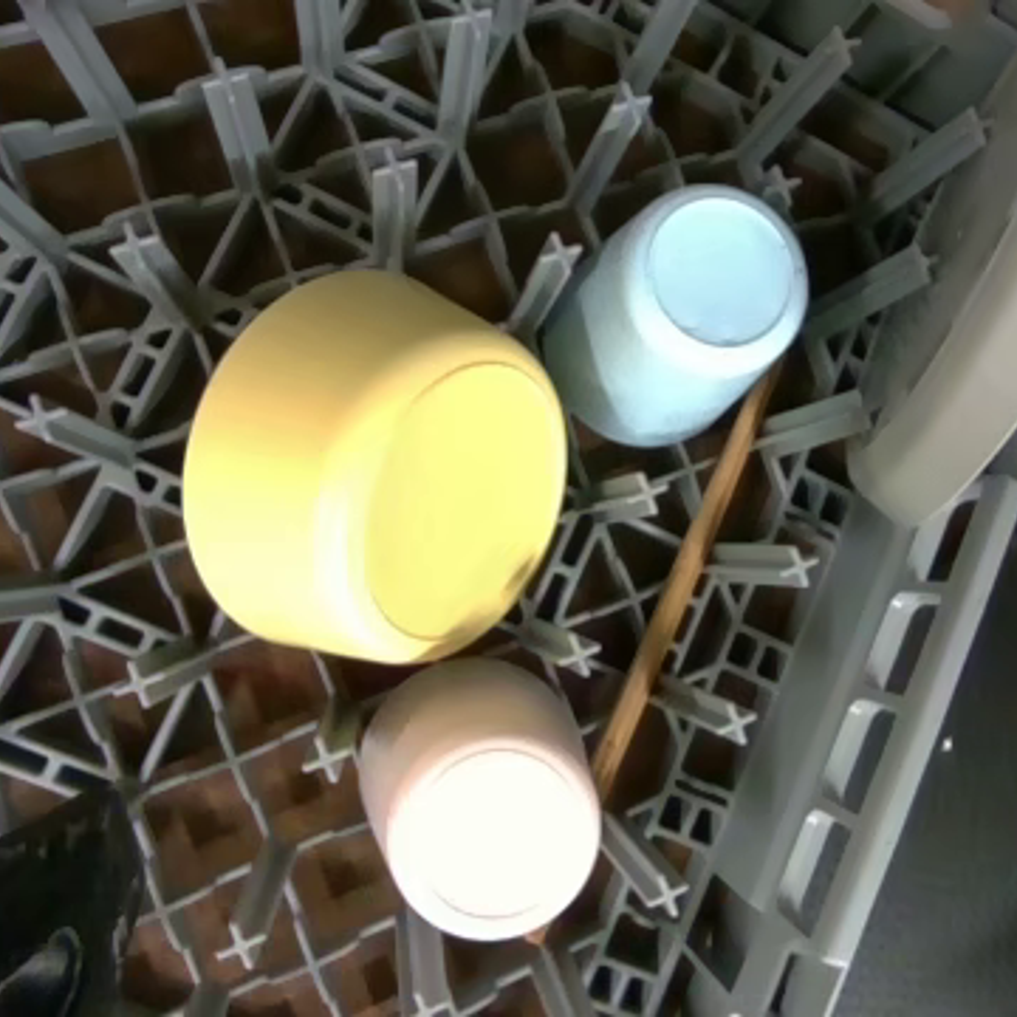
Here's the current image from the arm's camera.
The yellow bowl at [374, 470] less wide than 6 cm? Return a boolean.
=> false
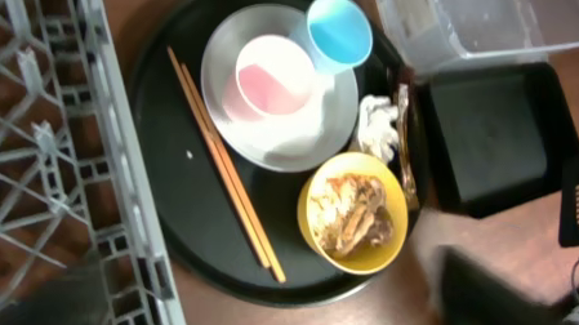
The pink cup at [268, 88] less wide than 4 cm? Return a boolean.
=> false
